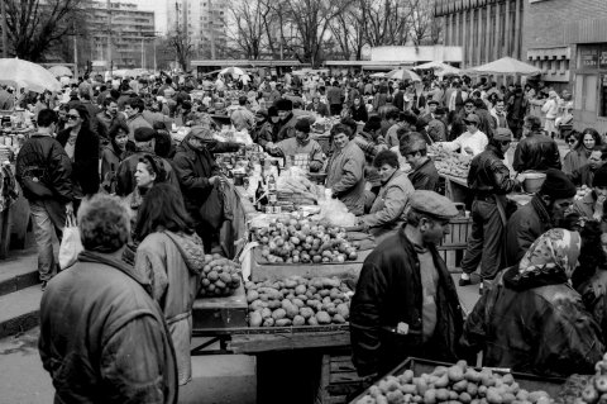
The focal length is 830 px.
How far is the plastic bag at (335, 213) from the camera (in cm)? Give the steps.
Opposite edges: (320, 210), (356, 218)
Actual size ~ 38.2 cm
Size in the image = sqrt((356 - 320)**2 + (218 - 210)**2) = 37 px
Depth = focal length * actual size / size in the image = 830 * 38.2 / 37 = 856.9 cm
